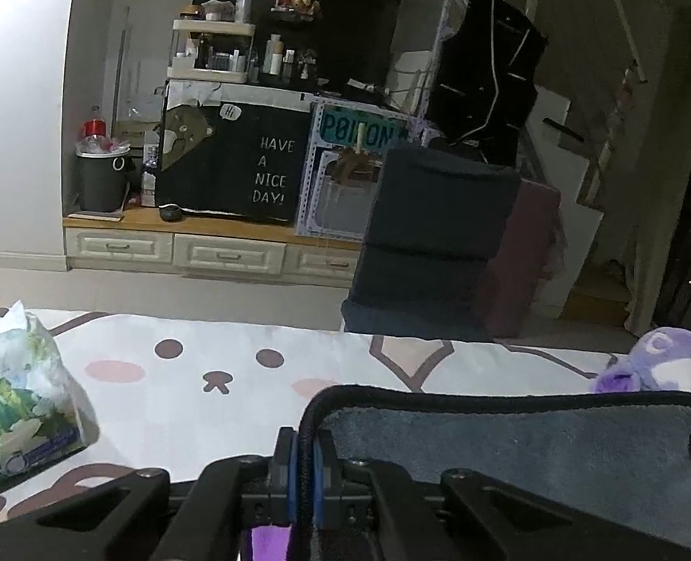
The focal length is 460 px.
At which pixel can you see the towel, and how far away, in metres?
(521, 468), 0.191 metres

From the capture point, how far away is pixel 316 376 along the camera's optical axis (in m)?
0.384

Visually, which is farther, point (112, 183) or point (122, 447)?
point (112, 183)

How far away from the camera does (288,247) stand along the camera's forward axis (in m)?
1.958

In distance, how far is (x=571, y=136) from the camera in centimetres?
195.1

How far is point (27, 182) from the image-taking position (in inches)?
61.86

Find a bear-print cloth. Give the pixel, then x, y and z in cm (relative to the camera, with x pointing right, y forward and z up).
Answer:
[197, 395], at (-11.3, 33.1, -8.7)

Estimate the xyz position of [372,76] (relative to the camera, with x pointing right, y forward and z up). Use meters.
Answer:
(0.145, 2.096, 1.012)

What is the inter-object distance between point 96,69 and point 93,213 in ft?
2.296

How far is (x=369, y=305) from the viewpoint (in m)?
1.175

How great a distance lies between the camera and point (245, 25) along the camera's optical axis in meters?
1.603

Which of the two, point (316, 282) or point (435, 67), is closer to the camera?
point (435, 67)

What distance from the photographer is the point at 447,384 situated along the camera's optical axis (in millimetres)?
416

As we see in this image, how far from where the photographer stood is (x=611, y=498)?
19.1 centimetres

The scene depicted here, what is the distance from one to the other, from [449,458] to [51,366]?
8.98 inches

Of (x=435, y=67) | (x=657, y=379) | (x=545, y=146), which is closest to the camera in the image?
(x=657, y=379)

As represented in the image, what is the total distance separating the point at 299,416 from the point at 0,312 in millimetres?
308

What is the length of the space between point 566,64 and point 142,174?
203.5cm

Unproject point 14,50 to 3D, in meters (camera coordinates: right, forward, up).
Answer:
(-1.273, 1.295, 0.979)
